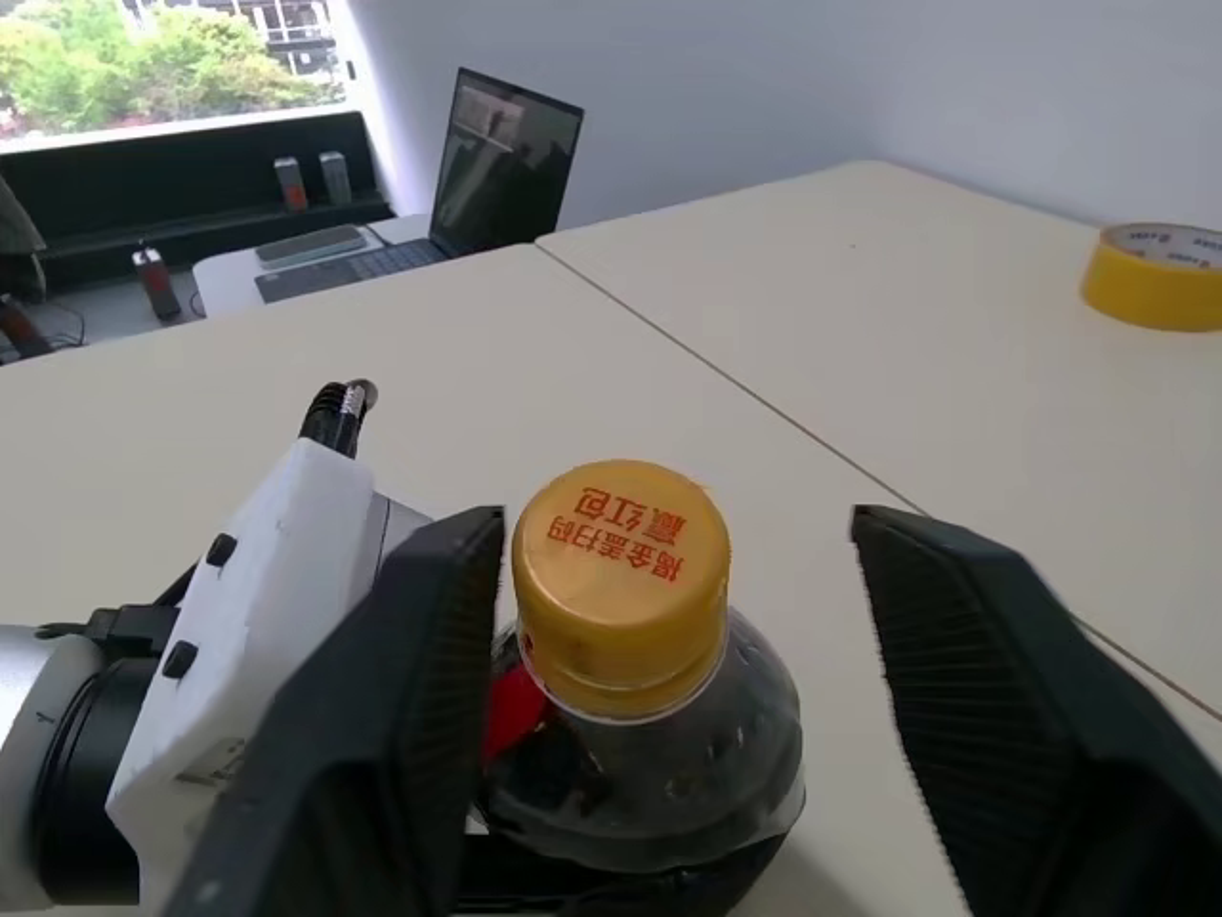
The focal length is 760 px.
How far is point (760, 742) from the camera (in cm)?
12.4
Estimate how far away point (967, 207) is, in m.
0.605
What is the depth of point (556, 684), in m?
0.104
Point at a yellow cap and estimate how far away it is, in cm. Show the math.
Location: (621, 545)
Edges: (620, 461), (620, 715)
Size in pixels = 715 - 461 = 254 px
Actual size: about 3.5 cm
Depth = focal length * actual size / size in pixels = 760 * 3.5 / 254 = 10.5 cm
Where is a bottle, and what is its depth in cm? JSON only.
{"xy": [642, 749], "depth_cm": 11.3}
